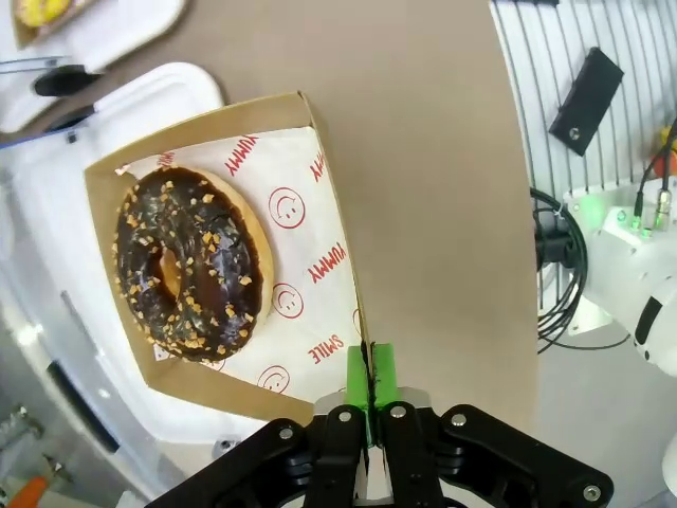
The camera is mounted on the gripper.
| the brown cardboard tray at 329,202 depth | 15 cm |
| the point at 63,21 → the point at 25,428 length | 340 cm |
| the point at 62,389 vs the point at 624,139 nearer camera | the point at 62,389 |
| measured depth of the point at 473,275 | 38 cm |
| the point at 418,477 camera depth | 8 cm |
